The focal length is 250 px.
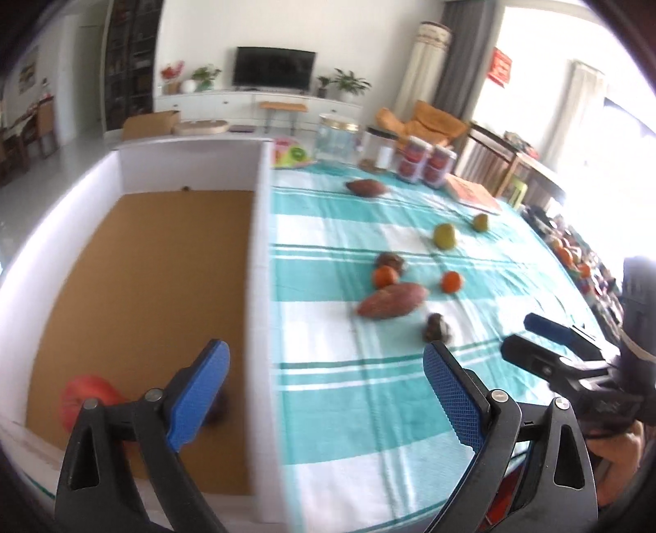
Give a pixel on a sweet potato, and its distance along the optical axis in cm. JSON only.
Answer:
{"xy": [392, 306], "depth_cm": 27.7}

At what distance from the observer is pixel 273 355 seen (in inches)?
9.27

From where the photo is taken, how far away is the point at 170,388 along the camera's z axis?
0.228ft

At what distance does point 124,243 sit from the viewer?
27.9 cm

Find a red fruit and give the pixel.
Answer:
[89, 386]

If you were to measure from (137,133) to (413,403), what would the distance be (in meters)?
3.012

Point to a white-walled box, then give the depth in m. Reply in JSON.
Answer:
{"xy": [262, 246], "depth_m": 0.192}

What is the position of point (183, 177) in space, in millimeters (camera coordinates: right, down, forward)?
(-251, -166, 376)

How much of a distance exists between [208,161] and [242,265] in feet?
0.703

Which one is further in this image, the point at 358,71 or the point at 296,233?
the point at 358,71

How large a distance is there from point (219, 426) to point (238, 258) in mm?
202

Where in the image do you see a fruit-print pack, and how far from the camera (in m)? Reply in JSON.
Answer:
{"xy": [289, 154], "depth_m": 0.512}

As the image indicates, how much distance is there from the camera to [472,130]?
1933mm

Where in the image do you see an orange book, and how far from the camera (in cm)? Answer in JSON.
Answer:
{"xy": [472, 193], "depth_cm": 64.4}

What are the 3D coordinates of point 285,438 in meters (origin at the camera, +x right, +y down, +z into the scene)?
(-0.033, 0.143, 0.180)

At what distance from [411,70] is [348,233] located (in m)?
2.850

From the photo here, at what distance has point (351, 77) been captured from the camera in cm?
216.7

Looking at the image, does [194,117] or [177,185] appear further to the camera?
[194,117]

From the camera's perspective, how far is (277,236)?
0.358 meters

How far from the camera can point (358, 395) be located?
22.2 centimetres

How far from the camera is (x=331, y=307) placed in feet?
0.954

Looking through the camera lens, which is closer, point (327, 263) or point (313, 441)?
point (313, 441)
